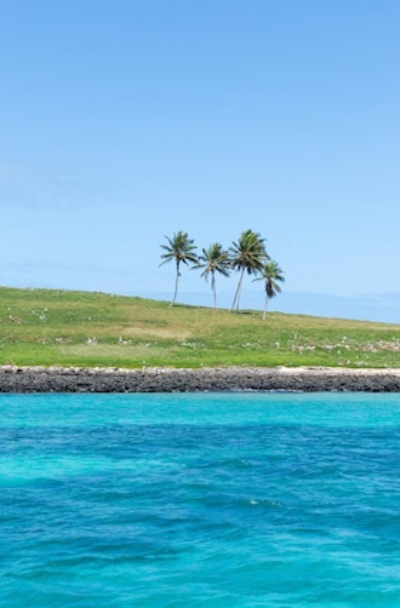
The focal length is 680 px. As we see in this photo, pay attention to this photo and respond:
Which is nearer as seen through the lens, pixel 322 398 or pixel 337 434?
pixel 337 434

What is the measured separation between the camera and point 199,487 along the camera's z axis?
89.5 feet

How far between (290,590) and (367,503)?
31.1ft

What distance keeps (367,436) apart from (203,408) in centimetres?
1537

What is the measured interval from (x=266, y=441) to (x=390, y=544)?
19.9 m

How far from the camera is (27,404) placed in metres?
54.7

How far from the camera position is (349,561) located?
18212 millimetres

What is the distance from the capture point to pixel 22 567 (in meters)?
17.5

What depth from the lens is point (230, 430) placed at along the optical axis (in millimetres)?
43831

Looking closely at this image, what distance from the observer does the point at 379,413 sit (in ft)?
175

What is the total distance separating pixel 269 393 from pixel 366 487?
37.0 m

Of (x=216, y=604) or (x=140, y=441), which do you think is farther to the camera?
(x=140, y=441)

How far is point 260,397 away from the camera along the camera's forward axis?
6148cm

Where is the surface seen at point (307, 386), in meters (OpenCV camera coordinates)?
(10.73, 8.22, 67.43)

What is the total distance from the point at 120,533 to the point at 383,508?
9448mm

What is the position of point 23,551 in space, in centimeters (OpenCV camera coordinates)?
(-484, 682, 1883)

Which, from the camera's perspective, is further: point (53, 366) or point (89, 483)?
point (53, 366)

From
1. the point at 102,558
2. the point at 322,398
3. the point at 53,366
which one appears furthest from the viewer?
the point at 53,366

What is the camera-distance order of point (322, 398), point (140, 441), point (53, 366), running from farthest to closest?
point (53, 366) → point (322, 398) → point (140, 441)

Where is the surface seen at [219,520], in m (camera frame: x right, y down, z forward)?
(0.63, 7.10, 22.31)

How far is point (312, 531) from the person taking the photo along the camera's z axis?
20988 millimetres

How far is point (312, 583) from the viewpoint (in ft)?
54.6

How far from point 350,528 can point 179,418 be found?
27.9 meters
